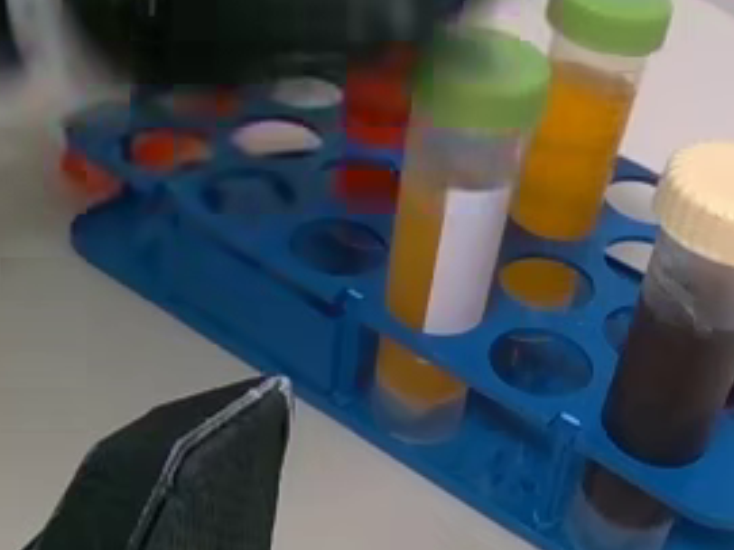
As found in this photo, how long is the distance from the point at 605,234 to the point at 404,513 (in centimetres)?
11.1

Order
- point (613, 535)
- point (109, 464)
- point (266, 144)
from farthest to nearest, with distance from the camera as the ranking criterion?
1. point (266, 144)
2. point (613, 535)
3. point (109, 464)

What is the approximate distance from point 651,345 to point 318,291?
98mm

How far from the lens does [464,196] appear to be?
26.1 centimetres

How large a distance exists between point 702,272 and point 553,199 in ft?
0.346

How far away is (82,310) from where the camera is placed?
0.349m

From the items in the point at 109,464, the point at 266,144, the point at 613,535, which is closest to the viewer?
the point at 109,464

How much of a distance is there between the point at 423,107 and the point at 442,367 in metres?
0.069

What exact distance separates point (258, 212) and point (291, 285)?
0.112 feet

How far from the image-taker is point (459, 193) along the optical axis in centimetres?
26.1

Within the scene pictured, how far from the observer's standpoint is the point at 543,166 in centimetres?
32.4

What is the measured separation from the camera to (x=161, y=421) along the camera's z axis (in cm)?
8.6

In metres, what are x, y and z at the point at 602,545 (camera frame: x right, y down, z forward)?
(0.063, 0.072, 0.276)

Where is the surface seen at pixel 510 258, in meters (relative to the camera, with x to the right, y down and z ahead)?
(0.044, -0.005, 0.321)

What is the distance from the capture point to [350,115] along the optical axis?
1.219 feet

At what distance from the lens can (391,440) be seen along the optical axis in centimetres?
31.0

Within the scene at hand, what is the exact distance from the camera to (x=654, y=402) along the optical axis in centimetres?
24.8

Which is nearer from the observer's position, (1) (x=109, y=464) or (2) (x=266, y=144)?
(1) (x=109, y=464)

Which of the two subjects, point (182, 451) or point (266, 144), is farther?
point (266, 144)

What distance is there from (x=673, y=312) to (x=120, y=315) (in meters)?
0.185

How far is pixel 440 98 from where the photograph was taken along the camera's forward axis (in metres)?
0.249

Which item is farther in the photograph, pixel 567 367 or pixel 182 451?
pixel 567 367

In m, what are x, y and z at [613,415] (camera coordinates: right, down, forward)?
(0.062, 0.035, 0.260)
